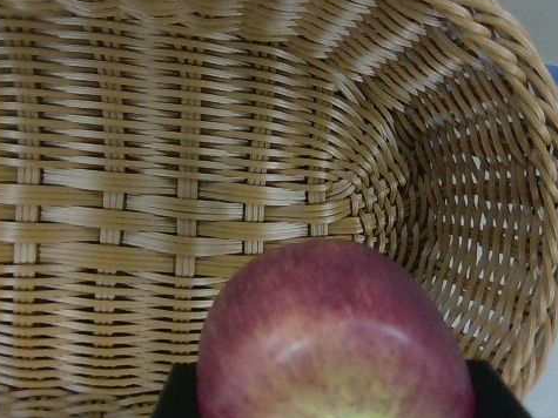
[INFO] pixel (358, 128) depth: 25.4 centimetres
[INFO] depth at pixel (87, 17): 22.0 centimetres
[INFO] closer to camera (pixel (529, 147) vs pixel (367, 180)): pixel (529, 147)
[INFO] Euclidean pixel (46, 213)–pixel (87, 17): 8.3 centimetres
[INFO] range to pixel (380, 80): 24.5 centimetres
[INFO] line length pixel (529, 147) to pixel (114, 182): 17.0 centimetres
